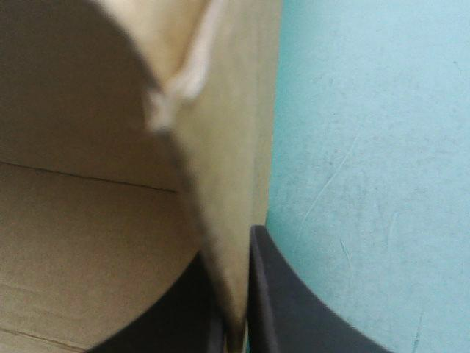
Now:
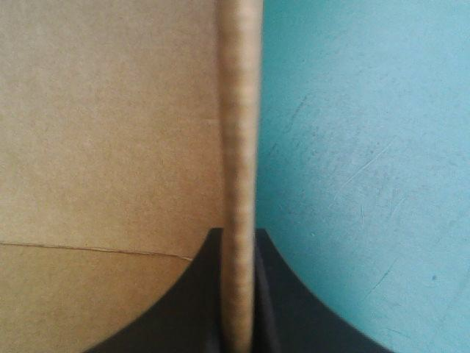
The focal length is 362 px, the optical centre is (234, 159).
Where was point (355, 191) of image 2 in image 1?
[325, 220]
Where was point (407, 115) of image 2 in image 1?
[361, 111]
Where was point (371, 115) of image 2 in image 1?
[316, 121]
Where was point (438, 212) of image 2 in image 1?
[453, 220]
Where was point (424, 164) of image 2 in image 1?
[406, 161]
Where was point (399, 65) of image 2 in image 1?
[331, 64]
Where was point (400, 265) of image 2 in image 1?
[433, 320]
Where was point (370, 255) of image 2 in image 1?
[379, 315]
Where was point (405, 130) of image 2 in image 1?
[364, 128]
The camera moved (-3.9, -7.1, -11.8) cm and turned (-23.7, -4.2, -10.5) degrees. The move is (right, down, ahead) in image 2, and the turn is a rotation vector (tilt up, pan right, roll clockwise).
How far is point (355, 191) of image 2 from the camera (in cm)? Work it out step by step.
Same point in image 1: (325, 220)
Lens distortion: small
With the camera's turn undone = (325, 220) rotated by (23.7, 4.2, 10.5) degrees = (356, 87)
Parallax in y = 87 − 191 = -104 px
Pixels from centre = 87 − 159 = -72 px
Depth = (focal length × move down − pixels from centre × move ahead) / parallax = (362 × (-7.1) − (-72) × (-11.8)) / (-104) = (-2570.2 − 849.6) / (-104) = -3419.8 / (-104) = 32.9 cm
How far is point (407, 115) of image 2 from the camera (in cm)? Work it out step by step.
Same point in image 1: (361, 111)
Lens distortion: small
With the camera's turn undone = (361, 111) rotated by (23.7, 4.2, 10.5) degrees = (436, -31)
Parallax in y = -31 − 115 = -146 px
Pixels from centre = -31 − 159 = -190 px
Depth = (focal length × move down − pixels from centre × move ahead) / parallax = (362 × (-7.1) − (-190) × (-11.8)) / (-146) = (-2570.2 − 2242) / (-146) = -4812.2 / (-146) = 33.0 cm
